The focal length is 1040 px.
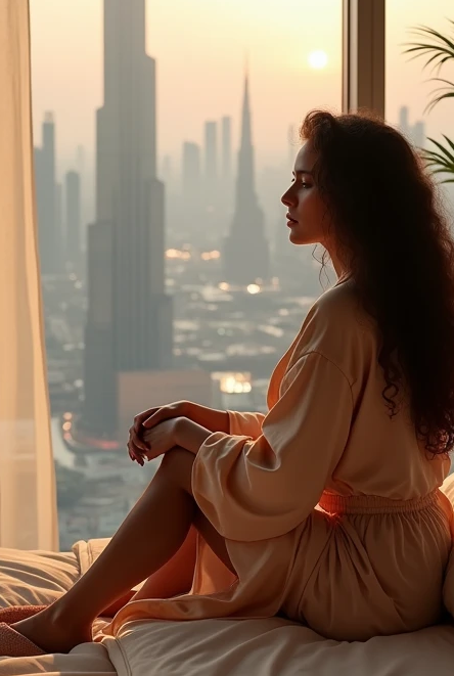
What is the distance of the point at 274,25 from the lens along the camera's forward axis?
3369mm

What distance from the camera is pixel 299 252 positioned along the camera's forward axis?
11.5ft

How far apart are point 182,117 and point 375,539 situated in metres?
1.87

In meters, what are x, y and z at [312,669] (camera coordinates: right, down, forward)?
(0.13, 0.49, 1.56)

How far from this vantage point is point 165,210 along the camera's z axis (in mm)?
3352

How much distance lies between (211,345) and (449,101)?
116 cm

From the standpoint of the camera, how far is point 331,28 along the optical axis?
3.44m

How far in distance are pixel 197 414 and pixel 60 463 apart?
4.25ft

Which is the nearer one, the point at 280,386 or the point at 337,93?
the point at 280,386

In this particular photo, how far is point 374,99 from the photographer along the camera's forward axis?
3.40 meters

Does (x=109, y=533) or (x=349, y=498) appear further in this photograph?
(x=109, y=533)

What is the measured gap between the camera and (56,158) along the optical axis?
324 centimetres

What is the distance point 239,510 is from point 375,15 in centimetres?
212

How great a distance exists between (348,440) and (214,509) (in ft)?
0.87

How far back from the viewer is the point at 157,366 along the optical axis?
11.2 ft

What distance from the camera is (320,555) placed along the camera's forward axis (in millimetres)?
1828

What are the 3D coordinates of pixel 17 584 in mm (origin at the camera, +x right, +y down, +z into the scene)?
(-411, 484, 2085)

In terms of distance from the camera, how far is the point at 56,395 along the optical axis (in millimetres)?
3333

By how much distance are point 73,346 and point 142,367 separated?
24 cm

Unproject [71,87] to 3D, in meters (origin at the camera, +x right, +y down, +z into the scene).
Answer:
(-0.49, -0.78, 3.22)

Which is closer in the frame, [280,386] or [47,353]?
[280,386]
